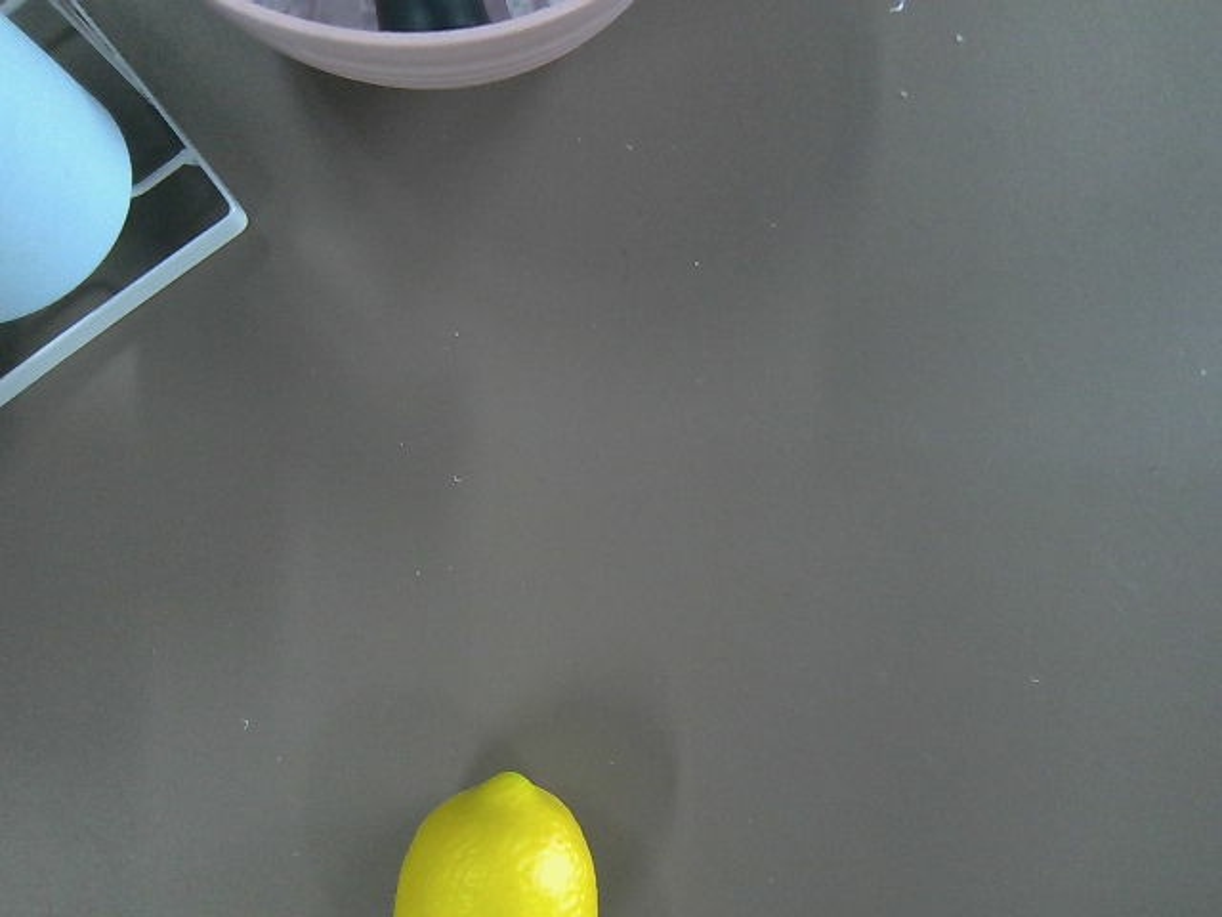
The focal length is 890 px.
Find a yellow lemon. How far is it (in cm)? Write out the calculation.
Pixel: (499, 851)
Edges: (411, 844), (587, 844)
Size in the image = 587 - 411 = 176 px
True size ~ 5.6 cm
Depth = focal length * true size / size in the image = 890 * 5.6 / 176 = 28.3 cm
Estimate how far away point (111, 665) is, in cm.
30.6
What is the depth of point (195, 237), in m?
0.30
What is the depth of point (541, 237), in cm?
32.2
